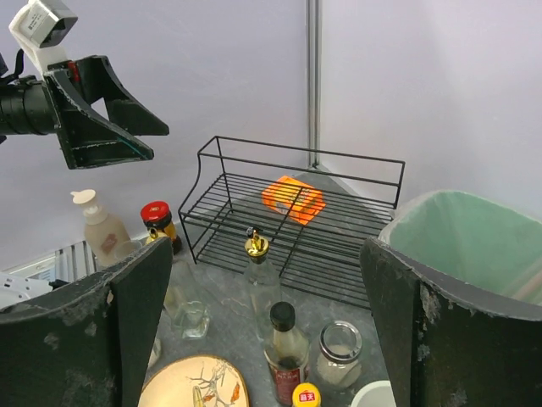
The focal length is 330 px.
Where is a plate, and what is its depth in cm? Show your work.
Position in the image: (200, 381)
Edges: (149, 381), (243, 381)
Span in the image = 243 − 149 = 94 px
Physical span ≈ 16.8 cm
Distance from the camera = focal length × physical span / span in the image = 330 × 16.8 / 94 = 59.0 cm
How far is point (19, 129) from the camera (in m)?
0.37
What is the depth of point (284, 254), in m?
0.81
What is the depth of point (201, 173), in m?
0.97
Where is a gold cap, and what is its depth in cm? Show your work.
Position in the image: (257, 245)
Edges: (257, 229), (257, 256)
Span in the image = 256 − 229 = 27 px
Physical span ≈ 3.9 cm
Distance from the camera = focal length × physical span / span in the image = 330 × 3.9 / 27 = 47.7 cm
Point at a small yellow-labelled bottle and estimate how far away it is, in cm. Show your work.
Position in the image: (301, 394)
Edges: (292, 394), (319, 394)
Span in the image = 319 − 292 = 27 px
Physical span ≈ 3.2 cm
Distance from the camera = focal length × physical span / span in the image = 330 × 3.2 / 27 = 39.1 cm
